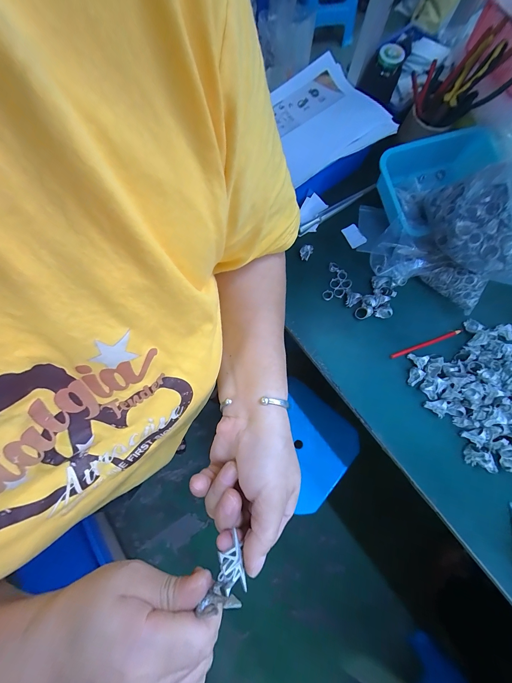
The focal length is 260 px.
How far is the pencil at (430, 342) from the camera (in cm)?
53.9
